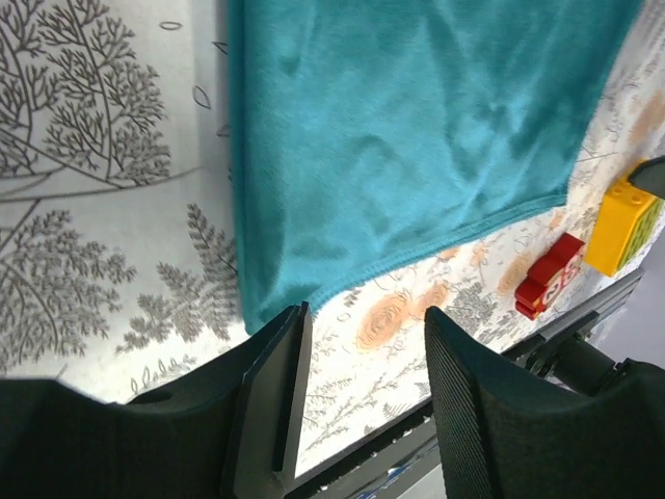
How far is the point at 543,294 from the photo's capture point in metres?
0.35

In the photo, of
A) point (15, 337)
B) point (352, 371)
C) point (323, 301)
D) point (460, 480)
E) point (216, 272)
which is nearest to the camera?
point (460, 480)

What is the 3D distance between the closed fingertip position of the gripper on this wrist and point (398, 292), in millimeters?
94

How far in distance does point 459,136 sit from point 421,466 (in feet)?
1.21

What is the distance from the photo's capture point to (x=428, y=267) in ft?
0.80

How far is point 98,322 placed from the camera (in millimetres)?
138

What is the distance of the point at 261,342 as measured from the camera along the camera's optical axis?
107mm

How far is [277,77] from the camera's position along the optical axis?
12.6 centimetres

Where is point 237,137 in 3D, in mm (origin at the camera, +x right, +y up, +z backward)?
(-27, 32, -131)

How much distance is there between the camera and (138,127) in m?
0.12

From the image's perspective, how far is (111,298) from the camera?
136mm

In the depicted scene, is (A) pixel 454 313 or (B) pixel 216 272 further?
(A) pixel 454 313

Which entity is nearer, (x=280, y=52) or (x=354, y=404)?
(x=280, y=52)

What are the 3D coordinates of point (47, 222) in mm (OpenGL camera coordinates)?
(-69, 6, -115)

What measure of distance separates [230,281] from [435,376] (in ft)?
0.27

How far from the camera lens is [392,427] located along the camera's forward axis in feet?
1.15

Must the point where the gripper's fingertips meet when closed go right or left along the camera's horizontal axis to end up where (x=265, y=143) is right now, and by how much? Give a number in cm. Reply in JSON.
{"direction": "left", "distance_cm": 3.0}

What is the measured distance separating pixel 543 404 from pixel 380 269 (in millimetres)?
146

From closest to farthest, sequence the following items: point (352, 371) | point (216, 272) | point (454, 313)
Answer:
point (216, 272) → point (352, 371) → point (454, 313)

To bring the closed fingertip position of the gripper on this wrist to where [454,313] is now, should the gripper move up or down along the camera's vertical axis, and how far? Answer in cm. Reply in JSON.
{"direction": "down", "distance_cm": 2.4}

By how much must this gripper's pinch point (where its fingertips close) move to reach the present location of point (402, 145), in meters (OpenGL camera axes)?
(0.017, 0.061, -0.026)

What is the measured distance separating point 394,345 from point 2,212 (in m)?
0.21

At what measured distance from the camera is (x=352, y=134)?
15.7 cm

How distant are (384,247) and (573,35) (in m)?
0.14

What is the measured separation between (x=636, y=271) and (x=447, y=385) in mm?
805

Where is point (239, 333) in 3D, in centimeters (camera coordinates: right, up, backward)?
(-3.6, -3.3, -17.8)

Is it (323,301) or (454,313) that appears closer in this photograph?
(323,301)
